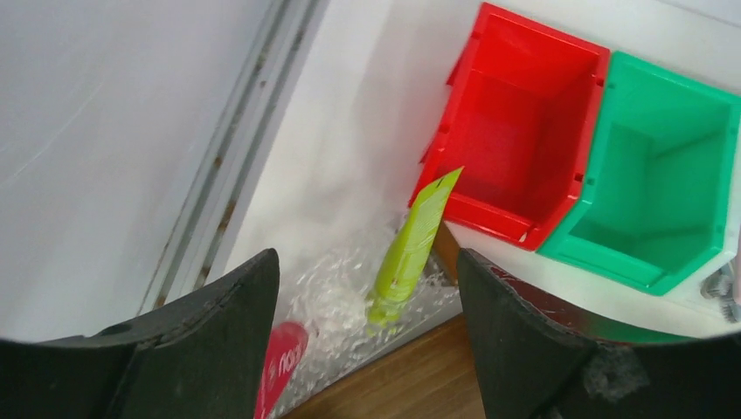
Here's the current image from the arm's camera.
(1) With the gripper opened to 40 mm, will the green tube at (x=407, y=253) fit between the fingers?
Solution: yes
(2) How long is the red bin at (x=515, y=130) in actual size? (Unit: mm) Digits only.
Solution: 182
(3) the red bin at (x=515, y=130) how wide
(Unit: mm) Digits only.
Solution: 119
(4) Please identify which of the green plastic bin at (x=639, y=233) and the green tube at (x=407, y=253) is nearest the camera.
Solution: green tube
